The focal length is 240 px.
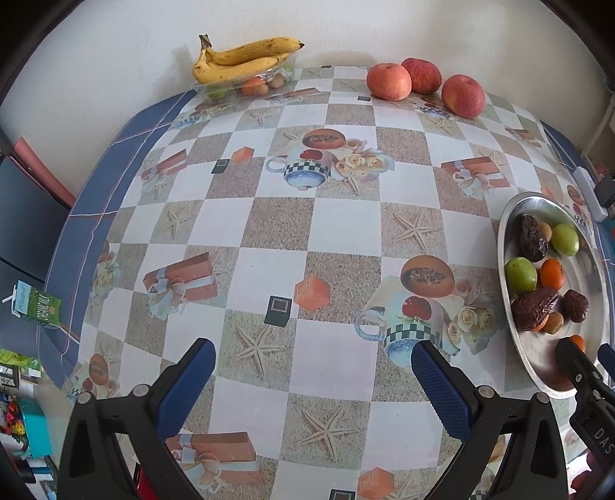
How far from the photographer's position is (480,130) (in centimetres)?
24.9

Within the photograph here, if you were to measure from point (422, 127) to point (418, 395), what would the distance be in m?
0.315

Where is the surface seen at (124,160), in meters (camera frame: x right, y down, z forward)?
(-0.383, -0.226, 0.331)

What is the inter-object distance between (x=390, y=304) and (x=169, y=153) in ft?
1.253

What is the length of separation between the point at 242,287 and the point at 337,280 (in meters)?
0.085

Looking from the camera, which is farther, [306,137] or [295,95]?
[295,95]

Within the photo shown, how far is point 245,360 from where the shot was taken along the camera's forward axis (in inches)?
7.21

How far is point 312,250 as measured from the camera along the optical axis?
0.693 ft

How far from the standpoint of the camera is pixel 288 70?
311mm

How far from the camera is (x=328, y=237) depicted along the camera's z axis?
0.703 ft

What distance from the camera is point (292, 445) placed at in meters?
0.152

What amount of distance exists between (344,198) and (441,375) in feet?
0.628

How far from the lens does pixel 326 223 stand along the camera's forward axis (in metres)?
0.220

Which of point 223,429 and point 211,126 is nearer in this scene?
point 223,429

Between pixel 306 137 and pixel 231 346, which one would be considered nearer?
pixel 231 346

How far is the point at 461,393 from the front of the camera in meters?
0.063

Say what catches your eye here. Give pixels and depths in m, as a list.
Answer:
- worktop (268,222): 0.228 m

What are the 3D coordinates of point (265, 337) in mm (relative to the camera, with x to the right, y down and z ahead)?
(-39, 55, 188)
